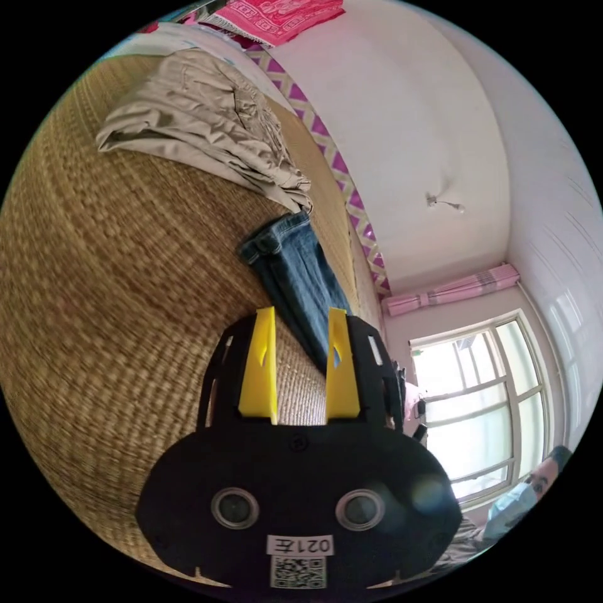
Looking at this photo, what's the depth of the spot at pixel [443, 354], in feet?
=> 6
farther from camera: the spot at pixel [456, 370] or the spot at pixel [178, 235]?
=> spot at pixel [456, 370]
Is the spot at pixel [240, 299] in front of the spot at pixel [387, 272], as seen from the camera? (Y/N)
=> Y
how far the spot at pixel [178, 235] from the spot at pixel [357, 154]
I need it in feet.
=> 7
